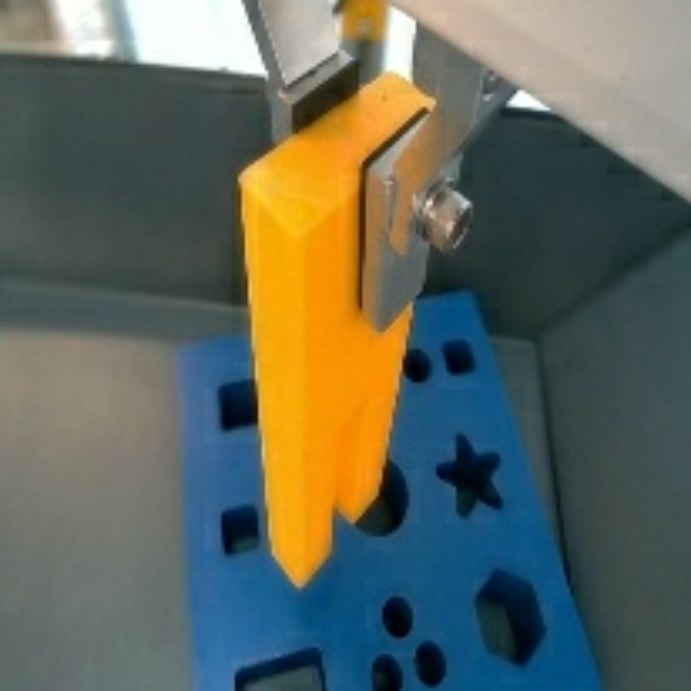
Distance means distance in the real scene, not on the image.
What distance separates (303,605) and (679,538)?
9.42 inches

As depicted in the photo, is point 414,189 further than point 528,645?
No

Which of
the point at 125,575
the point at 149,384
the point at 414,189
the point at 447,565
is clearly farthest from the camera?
the point at 149,384

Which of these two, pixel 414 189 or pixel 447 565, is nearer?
pixel 414 189

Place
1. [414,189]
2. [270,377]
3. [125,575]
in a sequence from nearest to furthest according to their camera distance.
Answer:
1. [414,189]
2. [270,377]
3. [125,575]

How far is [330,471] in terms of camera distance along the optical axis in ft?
0.64

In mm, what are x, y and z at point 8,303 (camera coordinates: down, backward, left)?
(-27, -440, 291)

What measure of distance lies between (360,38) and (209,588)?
0.31 metres

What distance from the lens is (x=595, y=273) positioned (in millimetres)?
426

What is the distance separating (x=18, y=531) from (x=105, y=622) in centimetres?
8.5

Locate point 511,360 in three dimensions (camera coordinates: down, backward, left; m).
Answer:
(0.010, -0.454, -0.143)

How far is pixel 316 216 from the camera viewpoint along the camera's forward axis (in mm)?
122

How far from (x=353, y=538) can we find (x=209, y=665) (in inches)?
3.99

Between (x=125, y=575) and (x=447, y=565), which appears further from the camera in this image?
(x=125, y=575)

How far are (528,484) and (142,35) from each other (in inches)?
14.85

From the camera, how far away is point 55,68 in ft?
1.17

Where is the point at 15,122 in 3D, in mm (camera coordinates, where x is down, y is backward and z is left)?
(-123, -377, 243)

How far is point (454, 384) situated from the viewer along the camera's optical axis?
0.38 m

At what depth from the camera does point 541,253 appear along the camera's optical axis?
0.42 metres

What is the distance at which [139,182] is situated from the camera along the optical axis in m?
0.40

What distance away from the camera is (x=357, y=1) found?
376 millimetres

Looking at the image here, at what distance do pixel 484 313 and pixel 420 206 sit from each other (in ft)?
1.15

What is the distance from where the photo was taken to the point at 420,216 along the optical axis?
12.2 cm
